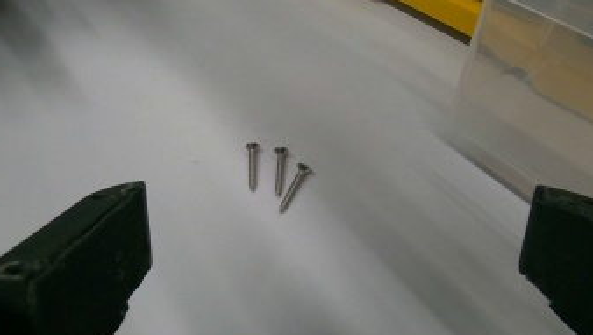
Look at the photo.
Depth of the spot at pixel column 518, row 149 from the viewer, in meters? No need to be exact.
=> 0.18
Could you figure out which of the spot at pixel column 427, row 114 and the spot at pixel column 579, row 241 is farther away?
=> spot at pixel column 427, row 114
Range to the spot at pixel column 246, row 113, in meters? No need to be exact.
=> 0.21
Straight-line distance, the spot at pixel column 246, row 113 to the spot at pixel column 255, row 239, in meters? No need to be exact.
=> 0.07
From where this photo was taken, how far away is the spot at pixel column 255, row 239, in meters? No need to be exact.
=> 0.16
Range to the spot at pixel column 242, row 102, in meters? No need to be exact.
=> 0.21
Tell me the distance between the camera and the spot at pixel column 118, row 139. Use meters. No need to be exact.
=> 0.20
